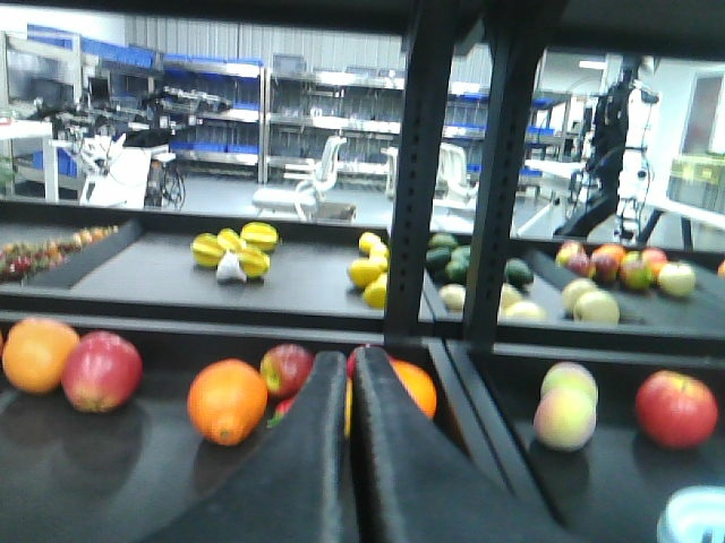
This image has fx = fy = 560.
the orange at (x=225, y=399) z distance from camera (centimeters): 65.5
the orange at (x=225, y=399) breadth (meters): 0.097
